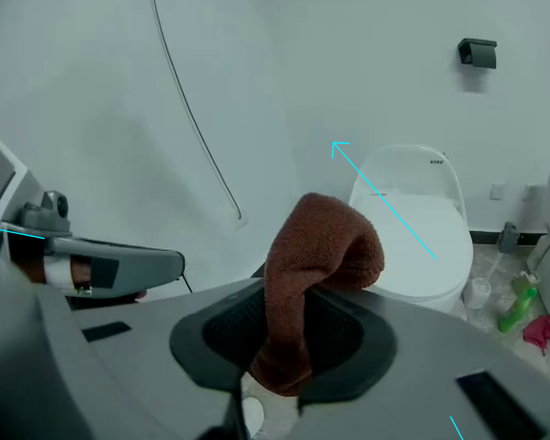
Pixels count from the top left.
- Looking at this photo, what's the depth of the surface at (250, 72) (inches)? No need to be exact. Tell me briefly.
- Looking through the camera, the surface at (250, 72) is about 26 in away.
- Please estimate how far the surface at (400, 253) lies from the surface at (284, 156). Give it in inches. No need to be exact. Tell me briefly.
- From the surface at (400, 253) to the surface at (284, 156) it is 34 in.
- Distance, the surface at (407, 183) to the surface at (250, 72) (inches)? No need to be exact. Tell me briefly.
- Going straight from the surface at (407, 183) to the surface at (250, 72) covers 36 in.
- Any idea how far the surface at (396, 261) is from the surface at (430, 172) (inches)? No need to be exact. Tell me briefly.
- Taking depth into account, the surface at (396, 261) and the surface at (430, 172) are 17 in apart.
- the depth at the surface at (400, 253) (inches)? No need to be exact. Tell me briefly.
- The range from the camera to the surface at (400, 253) is 13 in.
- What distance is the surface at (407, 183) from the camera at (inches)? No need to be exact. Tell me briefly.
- The z-distance from the camera to the surface at (407, 183) is 20 in.
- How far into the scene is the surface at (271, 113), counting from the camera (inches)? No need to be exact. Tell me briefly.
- Looking through the camera, the surface at (271, 113) is about 33 in away.
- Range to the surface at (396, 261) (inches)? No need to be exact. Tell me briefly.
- Relative to the camera, the surface at (396, 261) sits at a depth of 12 in.
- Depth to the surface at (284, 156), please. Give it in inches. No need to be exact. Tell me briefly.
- Seen from the camera, the surface at (284, 156) lies at a depth of 39 in.
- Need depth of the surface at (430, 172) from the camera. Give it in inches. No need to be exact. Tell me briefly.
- From the viewpoint of this photo, the surface at (430, 172) is 17 in away.
